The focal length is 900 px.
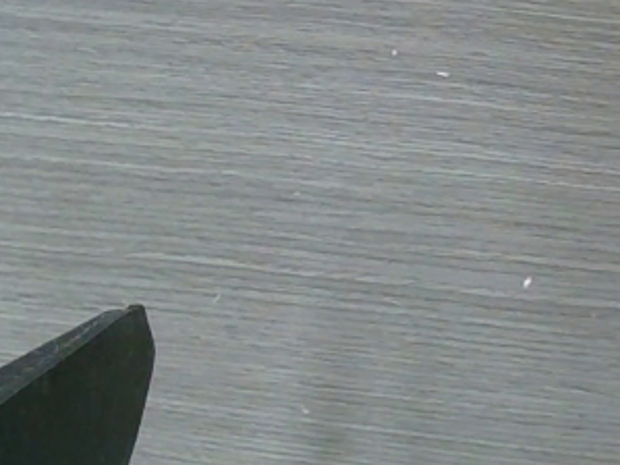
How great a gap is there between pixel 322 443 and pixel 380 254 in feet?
0.23

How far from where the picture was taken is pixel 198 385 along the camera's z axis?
1.070ft

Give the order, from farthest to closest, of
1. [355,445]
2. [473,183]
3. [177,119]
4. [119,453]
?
[177,119] > [473,183] > [355,445] > [119,453]

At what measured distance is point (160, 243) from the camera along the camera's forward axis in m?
0.35

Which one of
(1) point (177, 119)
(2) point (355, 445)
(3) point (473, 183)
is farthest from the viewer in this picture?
(1) point (177, 119)

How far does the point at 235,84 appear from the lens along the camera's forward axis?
1.199 feet

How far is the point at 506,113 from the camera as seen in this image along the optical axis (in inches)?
13.54

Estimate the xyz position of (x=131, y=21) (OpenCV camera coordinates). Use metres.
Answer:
(-0.072, -0.087, 0.383)

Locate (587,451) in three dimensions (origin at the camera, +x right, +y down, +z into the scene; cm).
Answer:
(9.5, 7.5, 29.7)

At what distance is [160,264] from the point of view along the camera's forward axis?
344 mm

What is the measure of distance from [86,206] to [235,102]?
0.230 ft

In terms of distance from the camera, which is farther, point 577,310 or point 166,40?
point 166,40

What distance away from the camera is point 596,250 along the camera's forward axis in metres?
0.32

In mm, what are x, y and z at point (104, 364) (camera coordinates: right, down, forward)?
(-29, 19, 135)

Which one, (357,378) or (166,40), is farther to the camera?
(166,40)

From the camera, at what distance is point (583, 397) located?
0.30 m

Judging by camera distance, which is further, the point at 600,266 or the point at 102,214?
the point at 102,214

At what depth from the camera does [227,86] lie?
14.41 inches

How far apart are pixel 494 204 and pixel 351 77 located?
7.8cm

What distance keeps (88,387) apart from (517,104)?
9.99 inches

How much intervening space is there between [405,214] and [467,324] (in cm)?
4.8

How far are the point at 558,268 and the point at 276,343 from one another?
0.348 feet

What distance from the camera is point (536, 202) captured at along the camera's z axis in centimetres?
33.0
